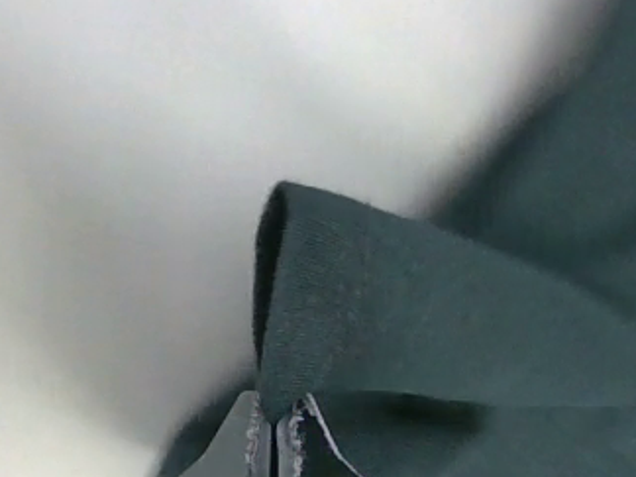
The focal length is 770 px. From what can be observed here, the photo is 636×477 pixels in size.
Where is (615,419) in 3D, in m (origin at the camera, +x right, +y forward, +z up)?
(0.130, 0.337, -0.079)

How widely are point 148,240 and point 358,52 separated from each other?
0.116 metres

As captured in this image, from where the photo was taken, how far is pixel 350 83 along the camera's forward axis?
0.318 m

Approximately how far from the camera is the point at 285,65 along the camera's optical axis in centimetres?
31.7

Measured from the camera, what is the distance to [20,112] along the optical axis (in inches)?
12.47

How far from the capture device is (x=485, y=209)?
1.044 ft

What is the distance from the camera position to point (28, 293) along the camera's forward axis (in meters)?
0.327

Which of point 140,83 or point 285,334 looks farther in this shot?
point 140,83

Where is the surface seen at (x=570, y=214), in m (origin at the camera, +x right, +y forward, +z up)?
(0.101, 0.317, 0.009)

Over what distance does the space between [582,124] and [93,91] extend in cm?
19.6

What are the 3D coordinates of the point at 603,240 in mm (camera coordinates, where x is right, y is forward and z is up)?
(115, 319, -1)

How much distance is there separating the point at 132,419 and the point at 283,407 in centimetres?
22.6

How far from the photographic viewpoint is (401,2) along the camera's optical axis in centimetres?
31.5

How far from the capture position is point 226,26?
1.031ft

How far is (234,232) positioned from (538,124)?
130mm

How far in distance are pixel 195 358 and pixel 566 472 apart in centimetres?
17.3

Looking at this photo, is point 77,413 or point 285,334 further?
point 77,413

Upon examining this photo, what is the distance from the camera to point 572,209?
1.039ft

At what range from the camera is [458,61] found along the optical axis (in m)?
0.318

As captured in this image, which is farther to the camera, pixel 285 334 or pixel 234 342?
pixel 234 342

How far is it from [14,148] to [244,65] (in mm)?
102
